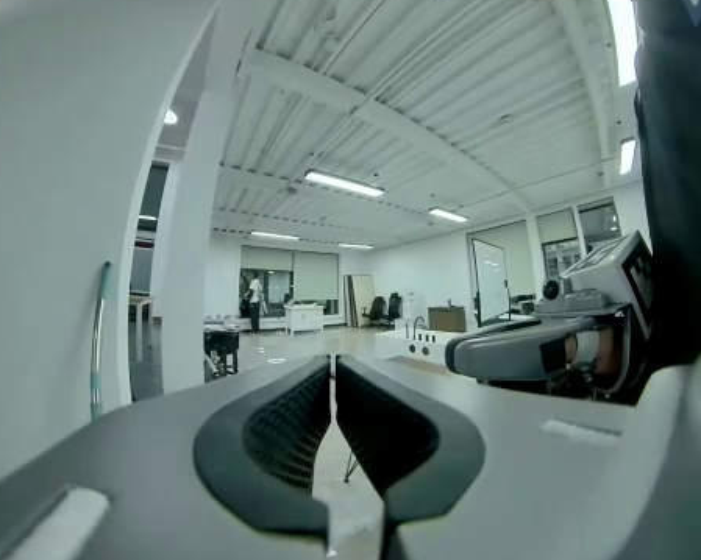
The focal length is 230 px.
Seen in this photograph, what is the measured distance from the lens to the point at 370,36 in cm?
110.3

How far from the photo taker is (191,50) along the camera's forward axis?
0.498m

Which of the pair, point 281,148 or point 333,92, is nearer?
point 333,92

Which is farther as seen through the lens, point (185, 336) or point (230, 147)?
point (230, 147)

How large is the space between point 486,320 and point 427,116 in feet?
7.279

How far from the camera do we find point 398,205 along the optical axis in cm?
445.3

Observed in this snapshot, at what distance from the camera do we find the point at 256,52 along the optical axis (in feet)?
3.609

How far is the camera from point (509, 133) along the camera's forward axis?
7.015 feet

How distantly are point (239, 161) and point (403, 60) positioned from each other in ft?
7.605

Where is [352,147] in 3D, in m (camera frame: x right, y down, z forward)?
(0.038, -1.564, 2.500)

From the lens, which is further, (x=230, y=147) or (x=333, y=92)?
(x=230, y=147)

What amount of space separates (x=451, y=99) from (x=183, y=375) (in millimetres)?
2991

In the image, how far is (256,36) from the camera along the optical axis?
86.7 cm

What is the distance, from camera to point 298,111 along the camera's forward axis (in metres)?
1.834

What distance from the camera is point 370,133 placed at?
88.09 inches

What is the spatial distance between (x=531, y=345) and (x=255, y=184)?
354.2cm

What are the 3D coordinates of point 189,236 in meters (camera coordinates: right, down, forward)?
(-0.953, -0.237, 1.192)
